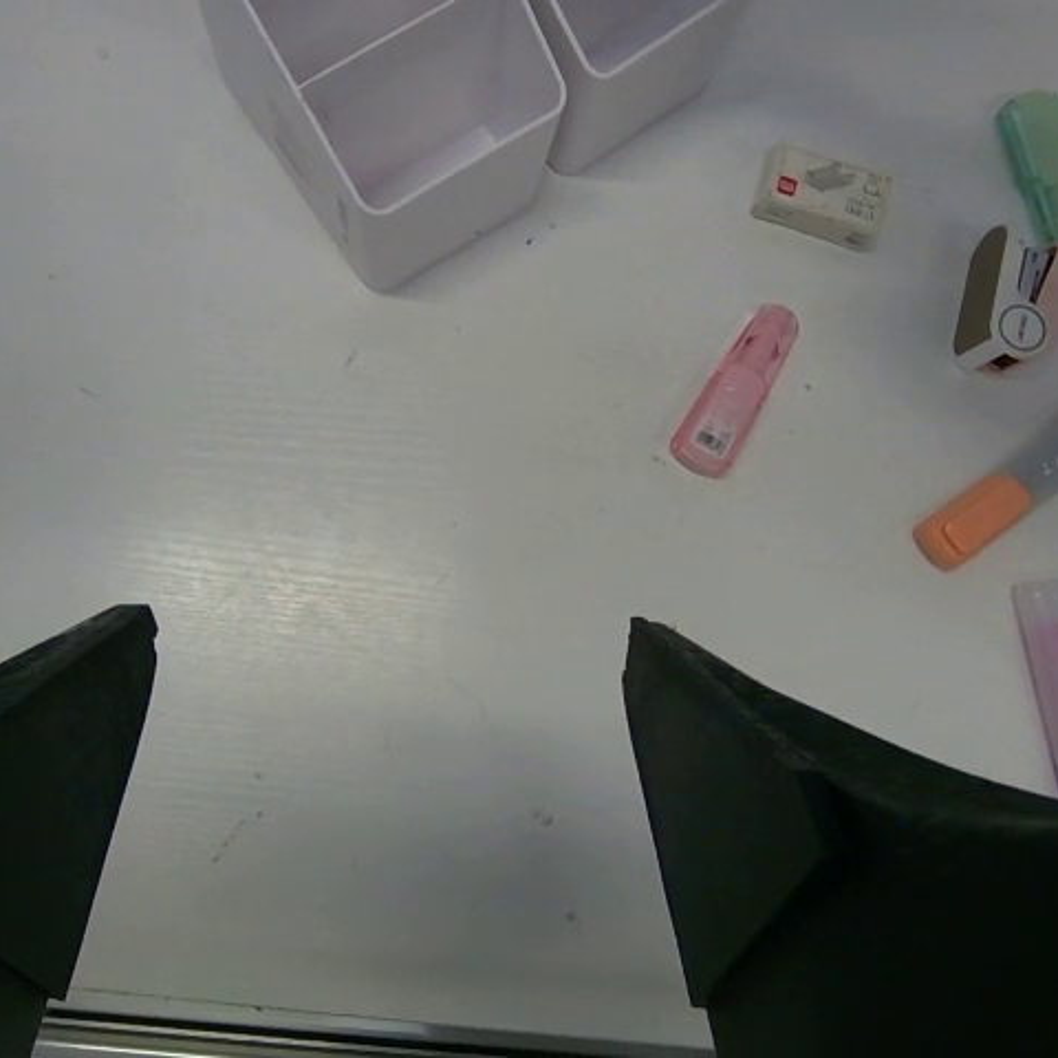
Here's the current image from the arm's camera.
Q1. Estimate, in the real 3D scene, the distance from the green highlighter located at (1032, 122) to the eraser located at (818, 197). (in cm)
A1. 11.6

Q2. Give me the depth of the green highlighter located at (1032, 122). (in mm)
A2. 400

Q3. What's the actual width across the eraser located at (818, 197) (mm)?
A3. 33

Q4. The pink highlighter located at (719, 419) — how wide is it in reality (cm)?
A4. 2.5

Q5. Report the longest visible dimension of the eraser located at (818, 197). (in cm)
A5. 5.8

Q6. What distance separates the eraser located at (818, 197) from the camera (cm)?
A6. 38.5

